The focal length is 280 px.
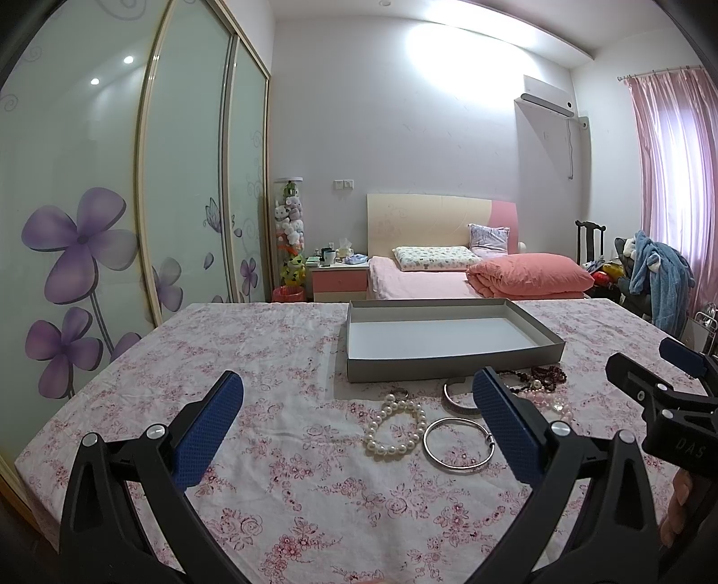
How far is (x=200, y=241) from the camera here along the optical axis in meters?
1.253

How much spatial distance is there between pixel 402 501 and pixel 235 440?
0.553ft

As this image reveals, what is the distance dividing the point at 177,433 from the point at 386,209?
241.3 cm

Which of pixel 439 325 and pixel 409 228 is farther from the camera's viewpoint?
pixel 409 228

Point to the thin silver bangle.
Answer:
(457, 444)

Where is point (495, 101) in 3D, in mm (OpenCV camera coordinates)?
(1397, -1945, 2074)

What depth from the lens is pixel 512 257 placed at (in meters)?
1.472

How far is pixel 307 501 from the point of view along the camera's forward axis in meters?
0.172

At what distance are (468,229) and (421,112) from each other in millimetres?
1187

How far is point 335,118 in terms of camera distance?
2.136 meters

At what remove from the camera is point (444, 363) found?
0.324 metres

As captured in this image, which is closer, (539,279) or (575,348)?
(575,348)

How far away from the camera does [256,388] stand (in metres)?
0.315

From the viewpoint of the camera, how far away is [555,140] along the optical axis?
2185 millimetres

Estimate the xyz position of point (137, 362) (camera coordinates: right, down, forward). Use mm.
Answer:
(-361, 115, 334)

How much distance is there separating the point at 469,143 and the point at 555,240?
4.768 feet

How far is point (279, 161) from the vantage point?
2.224 m

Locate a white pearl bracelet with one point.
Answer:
[396, 427]

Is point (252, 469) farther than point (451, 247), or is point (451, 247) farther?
point (451, 247)
